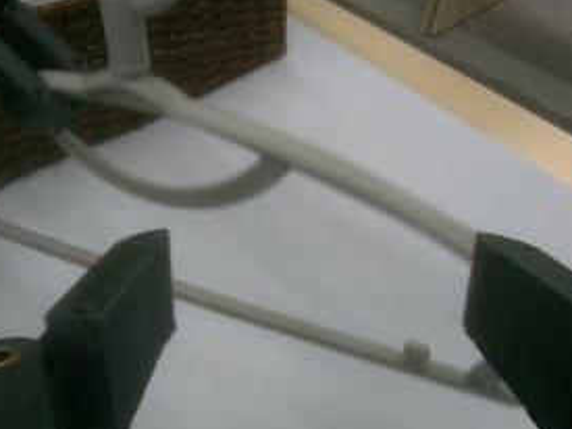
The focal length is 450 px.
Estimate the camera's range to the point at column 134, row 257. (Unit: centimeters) 8.8 cm.
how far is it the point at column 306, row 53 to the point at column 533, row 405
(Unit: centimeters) 45.8 cm.
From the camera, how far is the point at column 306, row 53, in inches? 19.3 in.
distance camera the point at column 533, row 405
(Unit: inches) 3.3 in.
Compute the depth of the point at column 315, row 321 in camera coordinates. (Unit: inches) 11.6 in.
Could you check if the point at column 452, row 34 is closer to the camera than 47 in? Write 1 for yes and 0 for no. 0
